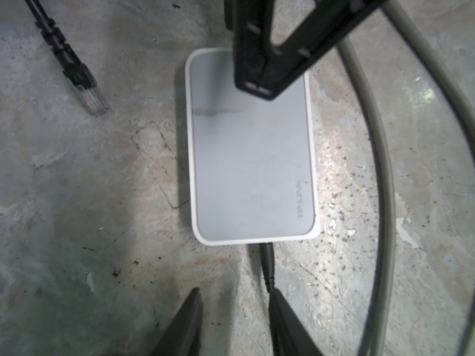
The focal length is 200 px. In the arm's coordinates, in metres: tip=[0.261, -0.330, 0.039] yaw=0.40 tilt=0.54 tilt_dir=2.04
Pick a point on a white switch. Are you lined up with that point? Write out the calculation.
White switch: pixel (250, 154)
Going straight down, the gripper lands at: (235, 272)
Gap right in the picture ≈ 0.009 m
Gap up in the picture ≈ 0.067 m
Picture right, in the arm's axes = (cos(yaw), sin(yaw)) = (cos(0.40), sin(0.40)) = (0.921, 0.389)
Picture up, in the arm's axes = (-sin(yaw), cos(yaw)) = (-0.389, 0.921)
Move = gap right × picture right + gap up × picture up = 0.009 × (0.921, 0.389) + 0.067 × (-0.389, 0.921) = (-0.018, 0.065) m
New position = tip + move = (0.261, -0.330) + (-0.018, 0.065) = (0.243, -0.265) m
Distance to move = √((-0.018)² + 0.065²) = 0.067 m
Lined up (within 0.02 m)? 0.067 ≥ 0.02, so no
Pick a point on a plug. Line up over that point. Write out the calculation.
Plug: pixel (90, 94)
Going straight down, the gripper lands at: (235, 272)
Gap right in the picture ≈ -0.093 m
Gap up in the picture ≈ 0.107 m
Picture right, in the arm's axes = (cos(yaw), sin(yaw)) = (cos(0.40), sin(0.40)) = (0.921, 0.389)
Picture up, in the arm's axes = (-sin(yaw), cos(yaw)) = (-0.389, 0.921)
Move = gap right × picture right + gap up × picture up = -0.093 × (0.921, 0.389) + 0.107 × (-0.389, 0.921) = (-0.127, 0.062) m
New position = tip + move = (0.261, -0.330) + (-0.127, 0.062) = (0.134, -0.268) m
Distance to move = √((-0.127)² + 0.062²) = 0.141 m
Lined up before the move (within 0.02 m)? 0.141 ≥ 0.02, so no
